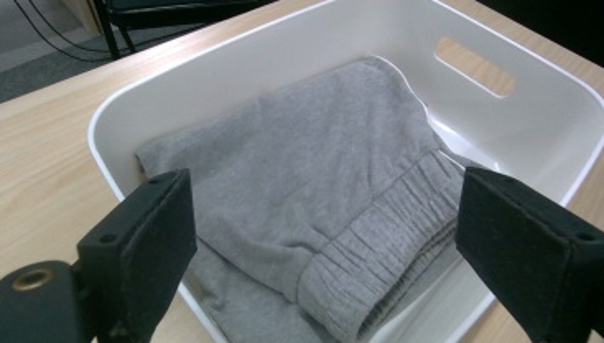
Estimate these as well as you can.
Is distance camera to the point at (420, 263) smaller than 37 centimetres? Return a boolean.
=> True
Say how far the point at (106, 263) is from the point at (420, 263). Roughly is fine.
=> 21 centimetres
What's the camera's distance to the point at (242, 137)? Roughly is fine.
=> 26 centimetres
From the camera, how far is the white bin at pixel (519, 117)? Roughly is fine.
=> 28 centimetres
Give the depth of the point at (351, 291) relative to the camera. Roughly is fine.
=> 19 centimetres
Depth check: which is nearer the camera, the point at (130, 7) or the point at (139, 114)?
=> The point at (139, 114)
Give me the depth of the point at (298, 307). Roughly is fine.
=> 21 centimetres
